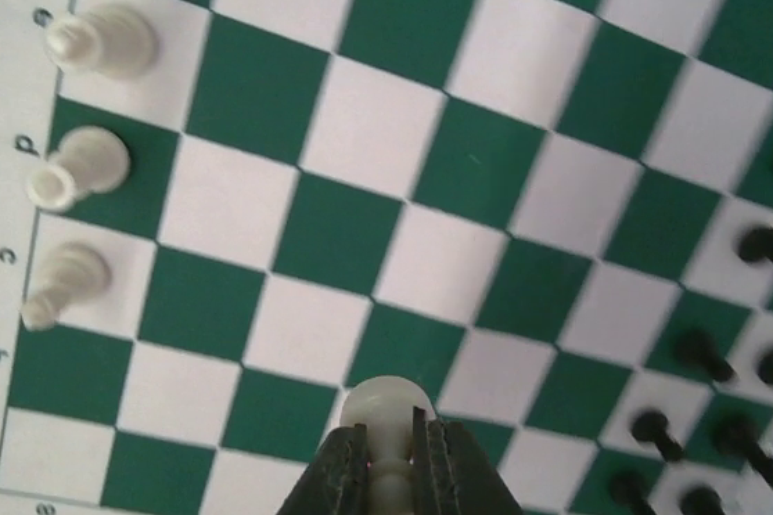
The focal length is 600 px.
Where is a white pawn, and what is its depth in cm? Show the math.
Pixel: (74, 269)
Edges: (21, 308), (101, 255)
Apparent size = √((101 − 21)² + (308 − 255)²) = 96 px
Physical size ≈ 3.1 cm
Depth = focal length × physical size ÷ apparent size = 600 × 3.1 ÷ 96 = 19.4 cm
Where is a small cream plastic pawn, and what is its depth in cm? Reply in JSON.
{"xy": [384, 399], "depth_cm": 10.0}
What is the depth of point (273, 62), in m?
0.18
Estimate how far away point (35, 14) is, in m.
0.17
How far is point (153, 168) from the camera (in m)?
0.18
